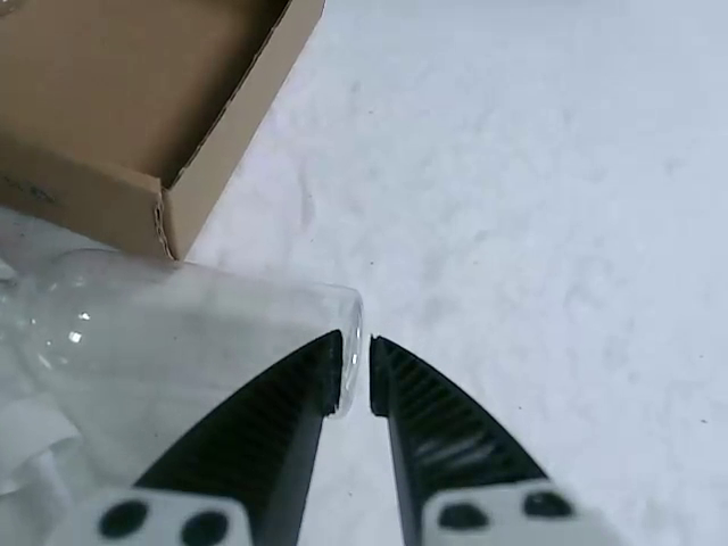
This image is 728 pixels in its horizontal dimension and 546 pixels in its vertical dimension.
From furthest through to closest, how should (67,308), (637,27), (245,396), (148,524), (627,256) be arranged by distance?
(637,27) > (627,256) > (67,308) > (245,396) > (148,524)

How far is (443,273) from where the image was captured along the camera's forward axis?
0.22m

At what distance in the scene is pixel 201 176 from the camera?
0.565 feet

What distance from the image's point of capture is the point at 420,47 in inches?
10.63

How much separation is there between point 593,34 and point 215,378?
29.6cm

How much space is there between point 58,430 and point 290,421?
0.10 meters

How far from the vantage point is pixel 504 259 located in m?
0.23

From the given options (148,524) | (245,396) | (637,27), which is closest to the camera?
(148,524)

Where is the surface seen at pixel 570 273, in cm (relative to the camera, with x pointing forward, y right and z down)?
(23.6, 9.0, 0.0)

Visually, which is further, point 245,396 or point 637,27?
point 637,27

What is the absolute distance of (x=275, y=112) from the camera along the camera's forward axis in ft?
0.75

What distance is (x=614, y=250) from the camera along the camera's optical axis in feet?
0.82

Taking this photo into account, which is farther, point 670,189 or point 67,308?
point 670,189

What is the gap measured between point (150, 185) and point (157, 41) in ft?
0.38

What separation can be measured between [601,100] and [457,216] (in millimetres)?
131

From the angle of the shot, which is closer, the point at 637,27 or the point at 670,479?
the point at 670,479

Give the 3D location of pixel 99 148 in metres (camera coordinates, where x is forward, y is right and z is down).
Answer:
(0.197, -0.105, -0.048)

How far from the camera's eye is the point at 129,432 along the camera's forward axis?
16.3cm

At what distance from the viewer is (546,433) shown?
0.20 meters

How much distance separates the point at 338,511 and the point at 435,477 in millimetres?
98

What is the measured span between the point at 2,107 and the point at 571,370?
9.71 inches

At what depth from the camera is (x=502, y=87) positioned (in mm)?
274

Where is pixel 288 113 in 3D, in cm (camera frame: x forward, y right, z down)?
(23.0, -3.9, -7.2)
